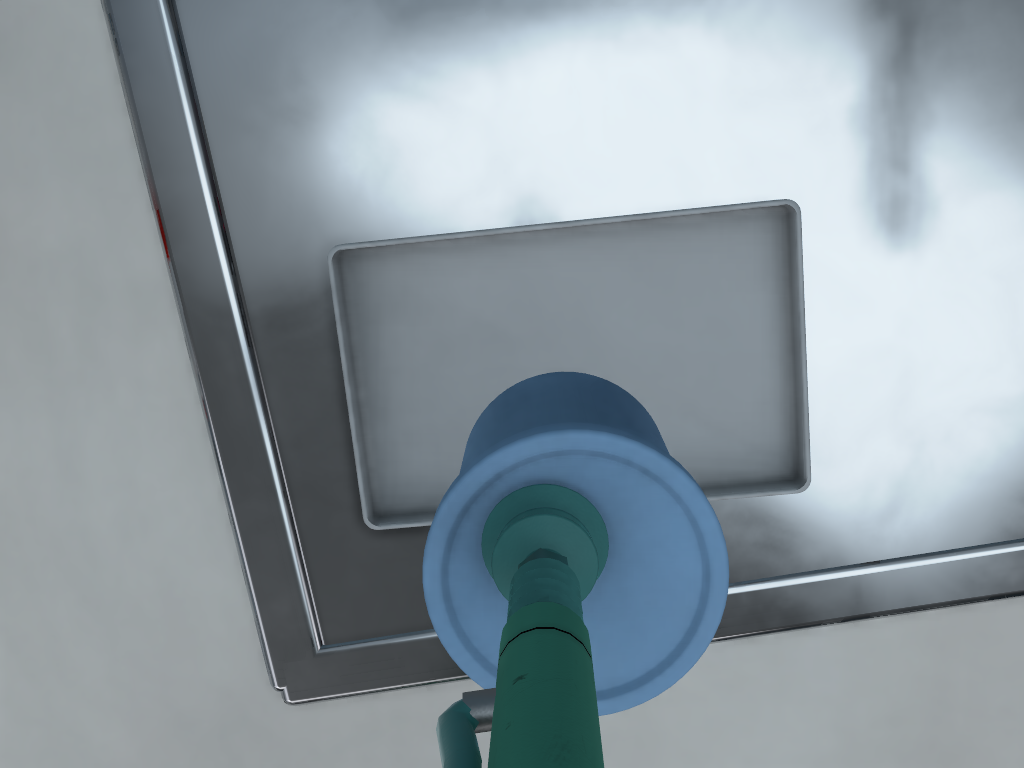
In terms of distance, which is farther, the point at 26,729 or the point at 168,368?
the point at 26,729

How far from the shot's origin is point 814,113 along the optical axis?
46.1cm

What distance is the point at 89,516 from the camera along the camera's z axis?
516mm

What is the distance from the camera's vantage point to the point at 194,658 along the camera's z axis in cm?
53.2

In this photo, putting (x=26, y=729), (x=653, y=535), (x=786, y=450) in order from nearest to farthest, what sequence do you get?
(x=653, y=535) → (x=786, y=450) → (x=26, y=729)

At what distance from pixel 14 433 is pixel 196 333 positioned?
0.419 ft

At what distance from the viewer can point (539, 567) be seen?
0.20 metres

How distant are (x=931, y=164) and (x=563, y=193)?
196mm

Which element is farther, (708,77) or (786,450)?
(786,450)

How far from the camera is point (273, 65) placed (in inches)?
18.23

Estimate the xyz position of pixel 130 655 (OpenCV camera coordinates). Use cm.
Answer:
(-23.3, 16.6, 53.3)

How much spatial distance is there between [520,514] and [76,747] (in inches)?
18.51

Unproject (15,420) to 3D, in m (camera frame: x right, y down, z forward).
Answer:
(-0.288, 0.021, 0.506)

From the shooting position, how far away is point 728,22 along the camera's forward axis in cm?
45.3

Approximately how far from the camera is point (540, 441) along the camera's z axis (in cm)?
22.1

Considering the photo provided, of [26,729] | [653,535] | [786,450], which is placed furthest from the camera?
[26,729]

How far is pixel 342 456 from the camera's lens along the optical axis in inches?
19.81

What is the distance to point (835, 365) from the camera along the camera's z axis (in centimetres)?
48.6

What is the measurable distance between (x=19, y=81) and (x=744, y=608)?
49.9 centimetres

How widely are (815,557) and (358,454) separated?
0.27 m

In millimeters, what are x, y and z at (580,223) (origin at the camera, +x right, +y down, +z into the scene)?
(36, -84, 457)

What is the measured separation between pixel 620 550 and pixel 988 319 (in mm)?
351
